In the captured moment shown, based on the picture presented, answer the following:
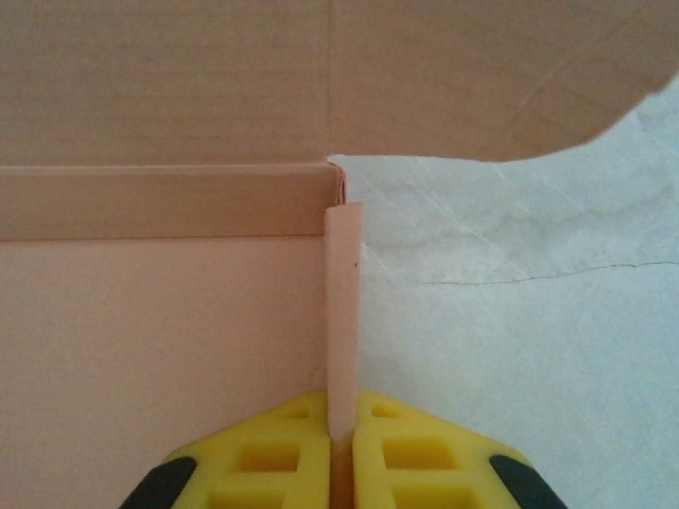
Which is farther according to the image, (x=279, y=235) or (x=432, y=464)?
(x=279, y=235)

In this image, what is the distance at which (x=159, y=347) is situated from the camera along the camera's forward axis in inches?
4.27

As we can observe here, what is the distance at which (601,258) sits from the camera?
120mm

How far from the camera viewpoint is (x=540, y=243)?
0.119 m

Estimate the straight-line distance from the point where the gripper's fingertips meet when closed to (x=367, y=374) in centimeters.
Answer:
2.2

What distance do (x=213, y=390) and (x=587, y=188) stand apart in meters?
0.120

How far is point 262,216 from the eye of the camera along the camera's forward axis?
0.106m

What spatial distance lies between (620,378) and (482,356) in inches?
1.59

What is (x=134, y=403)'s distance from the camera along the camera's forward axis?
0.106 meters

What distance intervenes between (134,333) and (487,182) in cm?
10.6

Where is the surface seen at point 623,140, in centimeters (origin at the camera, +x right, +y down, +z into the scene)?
(8.6, -3.5, 12.3)

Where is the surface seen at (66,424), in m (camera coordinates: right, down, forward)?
(-0.069, 0.043, 0.105)

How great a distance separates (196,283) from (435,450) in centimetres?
7.2

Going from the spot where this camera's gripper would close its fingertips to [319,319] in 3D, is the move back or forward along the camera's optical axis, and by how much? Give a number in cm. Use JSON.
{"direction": "forward", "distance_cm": 1.8}

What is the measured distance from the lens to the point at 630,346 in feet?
0.386

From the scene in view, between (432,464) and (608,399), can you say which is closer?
(432,464)

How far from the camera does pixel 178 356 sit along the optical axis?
0.108 metres

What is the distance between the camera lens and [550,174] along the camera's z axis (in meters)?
0.121

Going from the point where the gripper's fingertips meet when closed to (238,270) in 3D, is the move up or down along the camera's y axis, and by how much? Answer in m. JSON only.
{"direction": "up", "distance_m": 0.031}

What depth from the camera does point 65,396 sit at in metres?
0.106

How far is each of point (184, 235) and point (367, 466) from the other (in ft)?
0.253

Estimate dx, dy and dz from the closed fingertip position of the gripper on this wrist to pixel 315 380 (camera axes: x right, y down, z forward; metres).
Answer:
(-0.006, -0.002, 0.017)

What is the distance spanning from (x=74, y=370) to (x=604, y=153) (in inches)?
6.30

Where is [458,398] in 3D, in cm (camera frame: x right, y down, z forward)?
(3.4, 3.9, 11.4)
